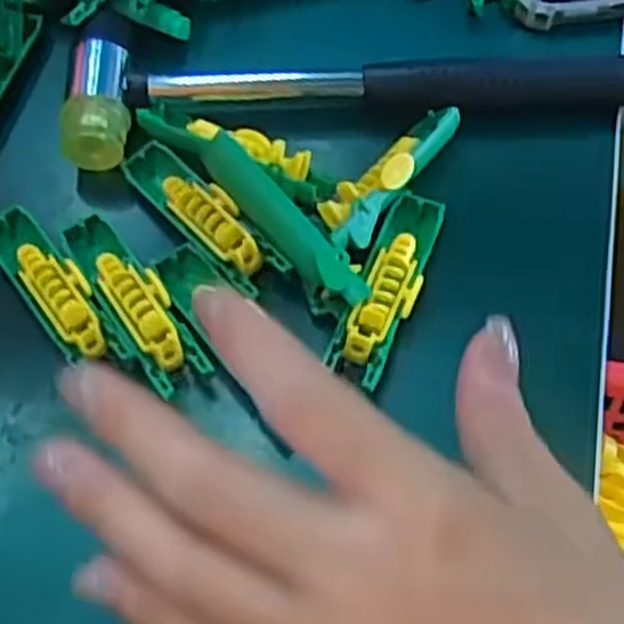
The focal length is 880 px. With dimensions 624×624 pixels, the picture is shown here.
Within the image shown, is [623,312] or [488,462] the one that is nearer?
[488,462]

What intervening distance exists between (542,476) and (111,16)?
0.243 metres

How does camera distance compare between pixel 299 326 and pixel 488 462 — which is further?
pixel 299 326

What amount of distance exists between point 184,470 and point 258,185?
13.1cm

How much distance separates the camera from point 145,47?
0.355 meters

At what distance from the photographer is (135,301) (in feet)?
0.957

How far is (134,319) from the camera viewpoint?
0.288m

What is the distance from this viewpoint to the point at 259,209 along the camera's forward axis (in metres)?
0.301

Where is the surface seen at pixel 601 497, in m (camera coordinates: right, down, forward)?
(0.117, 0.075, 0.355)

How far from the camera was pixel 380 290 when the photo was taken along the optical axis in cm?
29.1

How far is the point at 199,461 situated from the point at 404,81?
191mm

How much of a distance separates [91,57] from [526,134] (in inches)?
6.59

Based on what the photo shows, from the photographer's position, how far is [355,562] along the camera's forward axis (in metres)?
0.187

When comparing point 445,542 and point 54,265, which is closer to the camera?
point 445,542

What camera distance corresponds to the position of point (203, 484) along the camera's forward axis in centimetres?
19.6

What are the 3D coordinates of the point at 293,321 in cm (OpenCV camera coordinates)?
(-0.6, 0.3, 30.5)

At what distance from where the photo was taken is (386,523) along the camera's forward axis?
18.7 cm

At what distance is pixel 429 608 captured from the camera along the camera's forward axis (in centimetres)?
18.3

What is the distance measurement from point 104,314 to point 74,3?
0.136m

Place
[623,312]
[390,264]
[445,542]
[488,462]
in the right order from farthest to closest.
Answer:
[623,312] > [390,264] > [488,462] > [445,542]

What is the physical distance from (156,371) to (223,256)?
1.82 inches

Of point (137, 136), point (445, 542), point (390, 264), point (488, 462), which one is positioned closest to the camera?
point (445, 542)

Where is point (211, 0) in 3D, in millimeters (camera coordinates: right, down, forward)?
(-41, -128, 369)
